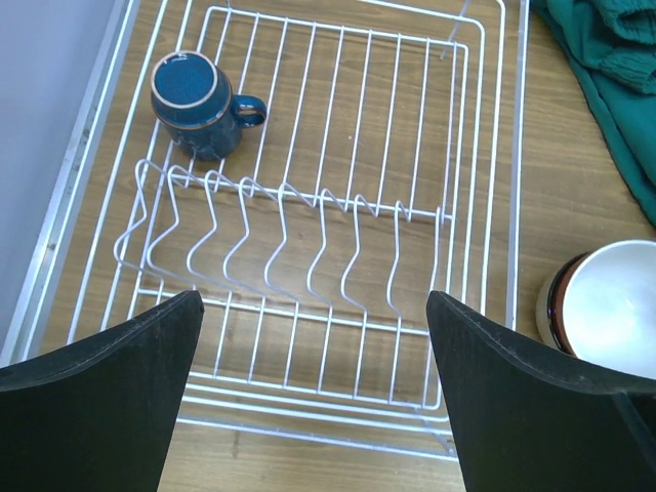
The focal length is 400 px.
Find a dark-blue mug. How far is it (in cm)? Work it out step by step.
Location: (203, 117)
Opposite edges: (159, 62), (239, 142)
Span in pixels = √((239 - 159)² + (142 - 62)²) = 113 px
Physical span ≈ 9.3 cm
Depth = focal length × physical span / span in pixels = 400 × 9.3 / 113 = 32.9 cm
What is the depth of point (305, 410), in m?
0.356
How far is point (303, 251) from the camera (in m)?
0.386
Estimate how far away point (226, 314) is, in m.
0.367
